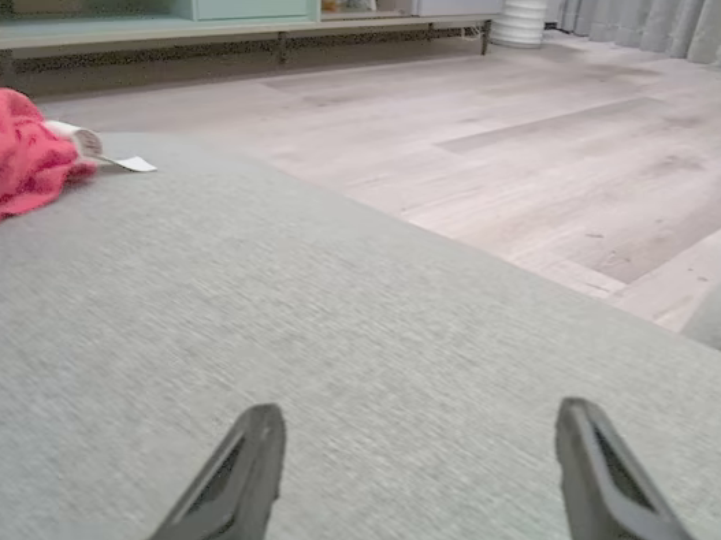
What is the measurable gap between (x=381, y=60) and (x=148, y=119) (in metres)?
1.143

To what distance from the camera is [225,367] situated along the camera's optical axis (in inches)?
8.60

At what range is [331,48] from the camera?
2818mm

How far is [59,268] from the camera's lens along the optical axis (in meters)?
0.281

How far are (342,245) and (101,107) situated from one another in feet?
5.689

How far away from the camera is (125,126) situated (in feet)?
5.736

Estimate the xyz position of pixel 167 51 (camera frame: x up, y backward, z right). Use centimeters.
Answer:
(72.9, -245.7, -64.7)

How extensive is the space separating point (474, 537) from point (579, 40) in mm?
3870

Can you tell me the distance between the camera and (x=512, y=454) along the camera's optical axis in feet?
0.612

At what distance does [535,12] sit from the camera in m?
3.156

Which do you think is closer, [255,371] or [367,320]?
[255,371]

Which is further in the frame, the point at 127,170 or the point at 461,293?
the point at 127,170

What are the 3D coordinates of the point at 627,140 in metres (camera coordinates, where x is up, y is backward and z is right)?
(0.372, -1.960, 0.767)

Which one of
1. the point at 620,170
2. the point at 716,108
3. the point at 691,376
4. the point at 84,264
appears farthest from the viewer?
the point at 716,108

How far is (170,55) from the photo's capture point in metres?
2.461

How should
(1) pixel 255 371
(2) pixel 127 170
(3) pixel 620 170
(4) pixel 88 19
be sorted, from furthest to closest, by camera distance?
(4) pixel 88 19 → (3) pixel 620 170 → (2) pixel 127 170 → (1) pixel 255 371

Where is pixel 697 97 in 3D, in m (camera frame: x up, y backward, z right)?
(0.656, -2.595, 1.283)

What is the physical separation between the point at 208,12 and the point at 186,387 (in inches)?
80.95

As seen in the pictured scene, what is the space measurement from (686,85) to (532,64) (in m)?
0.625

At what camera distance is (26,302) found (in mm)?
253

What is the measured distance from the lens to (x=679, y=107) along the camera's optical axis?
2.403 metres

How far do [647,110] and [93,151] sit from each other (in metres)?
2.281

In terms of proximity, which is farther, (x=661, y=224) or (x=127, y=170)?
(x=661, y=224)
